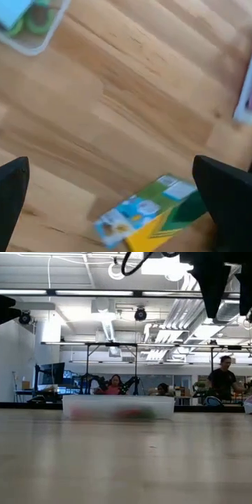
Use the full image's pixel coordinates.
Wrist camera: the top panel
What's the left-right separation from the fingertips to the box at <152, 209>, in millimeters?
54 millimeters right
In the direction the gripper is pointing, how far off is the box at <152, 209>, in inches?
about 4.0 inches
